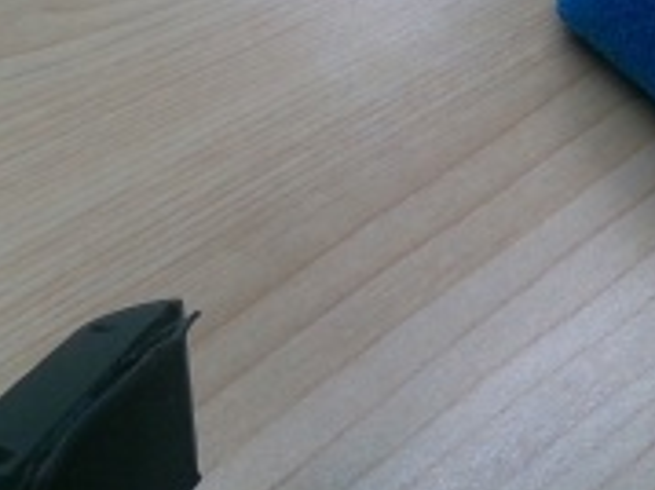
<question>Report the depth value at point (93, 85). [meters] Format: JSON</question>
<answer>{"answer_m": 0.186}</answer>
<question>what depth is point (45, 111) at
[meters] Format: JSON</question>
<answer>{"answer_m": 0.183}</answer>
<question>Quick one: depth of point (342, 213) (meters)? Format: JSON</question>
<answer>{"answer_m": 0.157}</answer>
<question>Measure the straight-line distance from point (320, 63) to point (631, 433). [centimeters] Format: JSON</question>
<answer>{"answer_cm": 10.4}</answer>
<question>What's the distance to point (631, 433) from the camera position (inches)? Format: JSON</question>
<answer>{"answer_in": 4.9}</answer>
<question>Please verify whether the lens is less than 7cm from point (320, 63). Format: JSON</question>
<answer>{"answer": false}</answer>
